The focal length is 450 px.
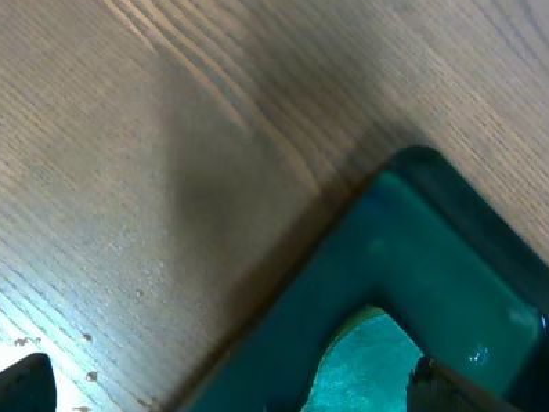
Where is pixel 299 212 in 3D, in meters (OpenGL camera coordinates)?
(0.015, -0.004, -0.289)

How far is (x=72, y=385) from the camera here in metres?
0.234

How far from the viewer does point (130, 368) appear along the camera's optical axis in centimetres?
24.5

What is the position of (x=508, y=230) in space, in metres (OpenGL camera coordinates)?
(0.142, -0.015, -0.287)

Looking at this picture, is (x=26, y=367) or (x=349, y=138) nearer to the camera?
(x=26, y=367)

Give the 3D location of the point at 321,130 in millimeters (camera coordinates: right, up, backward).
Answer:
(30, 49, -300)

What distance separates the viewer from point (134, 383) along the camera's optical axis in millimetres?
245

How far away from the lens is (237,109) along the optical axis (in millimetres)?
283

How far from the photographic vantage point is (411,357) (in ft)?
0.859

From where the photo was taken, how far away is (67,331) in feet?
0.777

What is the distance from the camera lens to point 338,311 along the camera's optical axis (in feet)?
0.936

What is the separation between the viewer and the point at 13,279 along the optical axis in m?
0.231

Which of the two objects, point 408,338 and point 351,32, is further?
point 351,32

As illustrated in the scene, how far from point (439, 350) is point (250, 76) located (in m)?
0.218

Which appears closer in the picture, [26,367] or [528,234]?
[26,367]

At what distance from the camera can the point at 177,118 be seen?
271 millimetres

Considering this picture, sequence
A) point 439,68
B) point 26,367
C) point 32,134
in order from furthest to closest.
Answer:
point 439,68 > point 32,134 > point 26,367

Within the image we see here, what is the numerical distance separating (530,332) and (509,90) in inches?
6.93

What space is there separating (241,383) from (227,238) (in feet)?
0.281

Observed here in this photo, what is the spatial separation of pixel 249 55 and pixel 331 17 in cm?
6.6

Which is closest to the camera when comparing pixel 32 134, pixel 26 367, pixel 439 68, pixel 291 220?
pixel 26 367

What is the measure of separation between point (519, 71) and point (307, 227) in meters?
0.210

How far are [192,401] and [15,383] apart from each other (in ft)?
0.635
